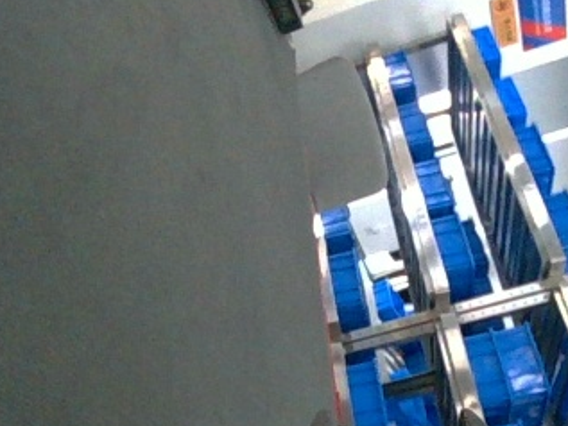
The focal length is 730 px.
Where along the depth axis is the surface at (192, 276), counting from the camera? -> 53.9 cm
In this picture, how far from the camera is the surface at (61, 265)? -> 35.4 cm
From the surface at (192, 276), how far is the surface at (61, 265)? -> 19.0 cm
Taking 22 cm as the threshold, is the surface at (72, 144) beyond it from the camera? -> yep
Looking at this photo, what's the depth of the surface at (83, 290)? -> 36.9 cm
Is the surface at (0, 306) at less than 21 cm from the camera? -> nope
